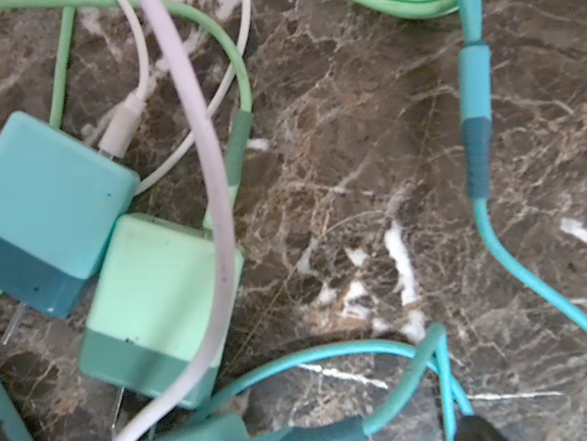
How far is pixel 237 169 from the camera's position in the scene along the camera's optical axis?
14.8 cm

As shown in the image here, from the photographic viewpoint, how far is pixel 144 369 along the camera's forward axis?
0.140 metres

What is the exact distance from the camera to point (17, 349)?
16.2cm

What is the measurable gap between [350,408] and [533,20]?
0.135 meters

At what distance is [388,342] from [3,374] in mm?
132

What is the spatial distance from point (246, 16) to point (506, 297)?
122mm

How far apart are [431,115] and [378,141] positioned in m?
0.019

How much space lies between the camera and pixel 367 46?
16.3 centimetres

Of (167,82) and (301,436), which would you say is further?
(167,82)

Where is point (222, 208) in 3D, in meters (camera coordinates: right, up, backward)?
(-0.014, 0.002, -0.092)

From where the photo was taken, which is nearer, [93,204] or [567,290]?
[93,204]

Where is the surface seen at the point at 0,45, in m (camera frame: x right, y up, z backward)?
(-0.104, 0.058, -0.153)

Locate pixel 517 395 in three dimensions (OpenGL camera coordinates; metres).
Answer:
(0.071, -0.052, -0.176)

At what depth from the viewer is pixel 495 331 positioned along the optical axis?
0.173 meters

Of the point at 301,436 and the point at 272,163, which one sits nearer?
the point at 301,436

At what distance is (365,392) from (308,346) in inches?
0.91

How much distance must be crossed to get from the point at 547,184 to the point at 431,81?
4.9 cm

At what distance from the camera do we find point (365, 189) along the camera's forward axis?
16.7 cm

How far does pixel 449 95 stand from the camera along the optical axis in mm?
167

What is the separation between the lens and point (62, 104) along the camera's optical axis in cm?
15.5

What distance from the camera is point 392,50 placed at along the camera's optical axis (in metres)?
0.164
